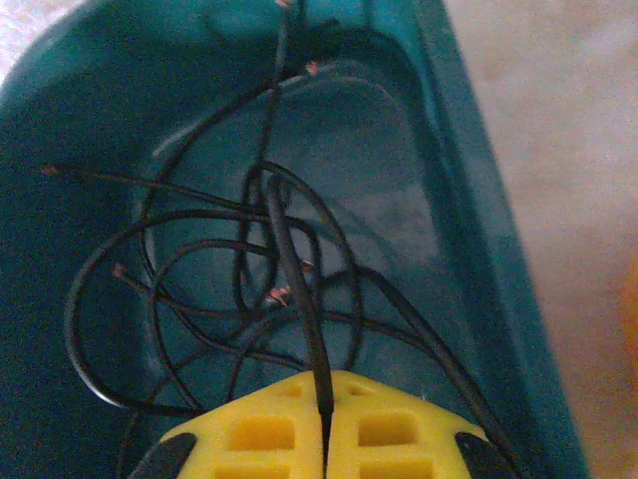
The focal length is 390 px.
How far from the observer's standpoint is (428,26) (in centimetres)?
8.3

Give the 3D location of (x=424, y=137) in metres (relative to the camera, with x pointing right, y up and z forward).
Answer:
(0.036, 0.037, 0.135)

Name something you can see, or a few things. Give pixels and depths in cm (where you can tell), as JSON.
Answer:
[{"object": "teal bin", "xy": [478, 200], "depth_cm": 7.5}, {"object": "black cable", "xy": [290, 249]}]

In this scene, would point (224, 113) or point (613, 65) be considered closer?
point (613, 65)

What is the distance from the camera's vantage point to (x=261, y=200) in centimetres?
16.0

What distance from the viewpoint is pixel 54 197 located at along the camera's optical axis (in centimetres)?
15.2

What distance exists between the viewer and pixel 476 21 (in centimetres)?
14.2

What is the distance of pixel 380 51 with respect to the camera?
0.134 meters

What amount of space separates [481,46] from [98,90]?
14.3cm

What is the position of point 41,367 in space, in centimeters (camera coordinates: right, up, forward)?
(-9.8, -4.4, 13.6)

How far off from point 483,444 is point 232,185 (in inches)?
5.49

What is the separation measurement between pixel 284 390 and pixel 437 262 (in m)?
0.074

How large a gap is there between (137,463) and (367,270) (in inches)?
4.91

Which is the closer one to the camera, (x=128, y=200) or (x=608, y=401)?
(x=608, y=401)

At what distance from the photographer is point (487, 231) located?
74mm

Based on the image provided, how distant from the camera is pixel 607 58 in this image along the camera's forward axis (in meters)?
0.124

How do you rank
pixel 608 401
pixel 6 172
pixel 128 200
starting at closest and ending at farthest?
pixel 608 401, pixel 6 172, pixel 128 200

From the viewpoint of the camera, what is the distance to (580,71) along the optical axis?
0.416 feet
